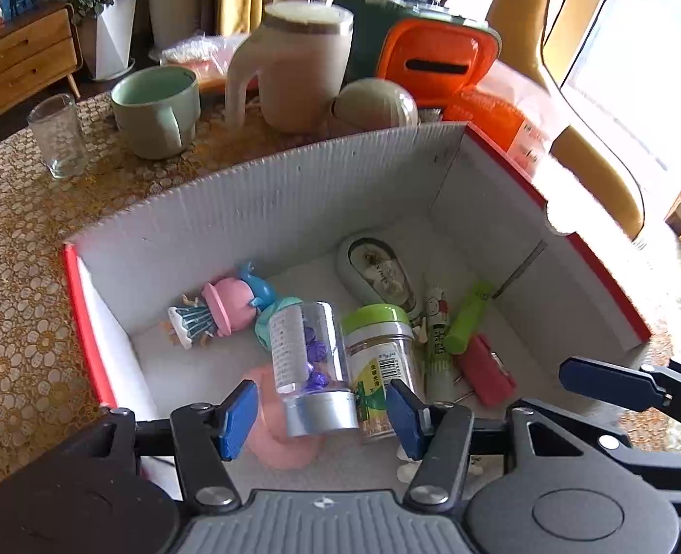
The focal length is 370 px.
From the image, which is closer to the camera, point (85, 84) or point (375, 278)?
point (375, 278)

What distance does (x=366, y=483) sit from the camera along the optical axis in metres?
0.198

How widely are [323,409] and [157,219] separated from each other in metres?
0.124

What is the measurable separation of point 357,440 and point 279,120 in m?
0.316

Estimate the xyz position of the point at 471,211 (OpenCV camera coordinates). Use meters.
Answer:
(0.104, -0.053, 0.277)

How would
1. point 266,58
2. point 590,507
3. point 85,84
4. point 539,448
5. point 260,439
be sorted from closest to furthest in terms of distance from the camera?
point 590,507, point 539,448, point 260,439, point 266,58, point 85,84

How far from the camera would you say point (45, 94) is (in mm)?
1083

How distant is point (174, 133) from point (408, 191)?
199 millimetres

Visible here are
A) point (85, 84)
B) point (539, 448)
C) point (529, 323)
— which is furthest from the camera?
point (85, 84)

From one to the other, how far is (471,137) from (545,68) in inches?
29.55

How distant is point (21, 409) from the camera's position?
0.173 metres

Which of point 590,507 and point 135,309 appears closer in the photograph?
point 590,507

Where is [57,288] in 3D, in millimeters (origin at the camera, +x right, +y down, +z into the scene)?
(-228, 5, 231)

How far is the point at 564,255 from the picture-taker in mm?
214

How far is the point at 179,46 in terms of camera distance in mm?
368

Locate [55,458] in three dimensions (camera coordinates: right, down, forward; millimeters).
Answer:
(-61, 38, 53)

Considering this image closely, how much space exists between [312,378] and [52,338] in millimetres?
205

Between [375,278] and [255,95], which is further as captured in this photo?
[255,95]

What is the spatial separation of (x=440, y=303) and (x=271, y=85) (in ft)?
0.851

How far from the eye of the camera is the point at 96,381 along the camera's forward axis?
10.7 centimetres

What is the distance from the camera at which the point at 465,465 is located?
0.215 ft

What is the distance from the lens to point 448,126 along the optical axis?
0.791 ft

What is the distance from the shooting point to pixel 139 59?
4.503 ft
